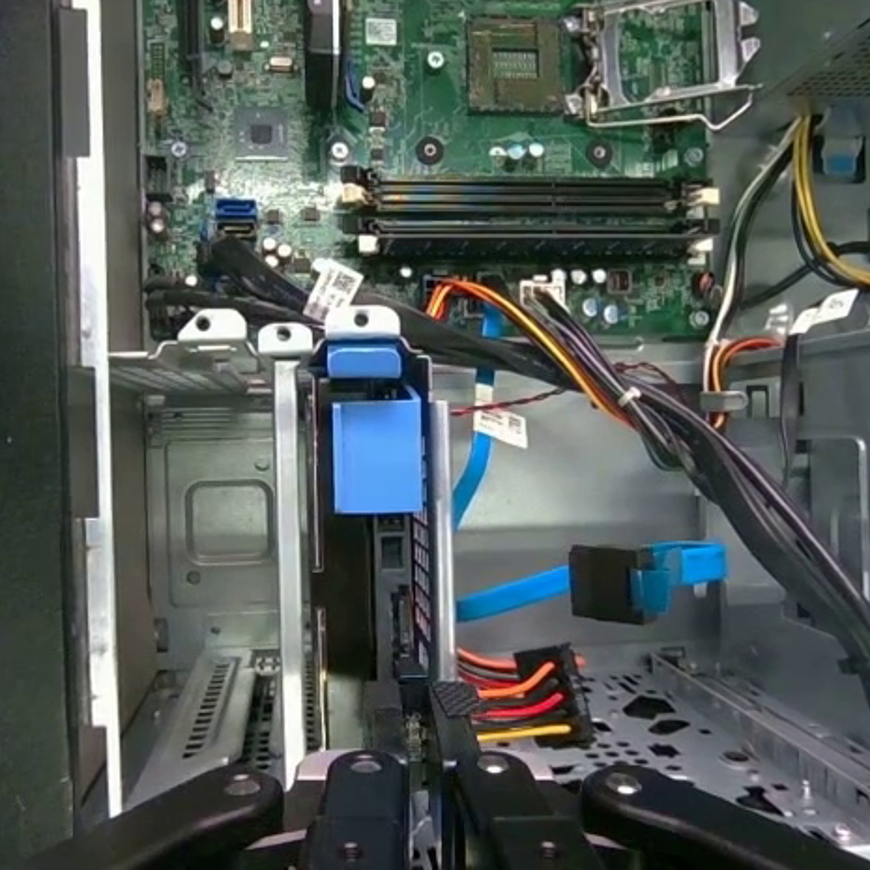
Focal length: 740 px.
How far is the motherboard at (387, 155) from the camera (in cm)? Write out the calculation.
Real size ≈ 24.7 cm
Edge pixels: (143, 155), (708, 155)
Size in the image = 708 - 143 = 565 px
Depth = focal length * real size / size in the image = 740 * 24.7 / 565 = 32.4 cm
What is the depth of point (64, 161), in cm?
15.5
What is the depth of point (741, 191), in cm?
34.0
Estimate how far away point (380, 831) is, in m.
0.091
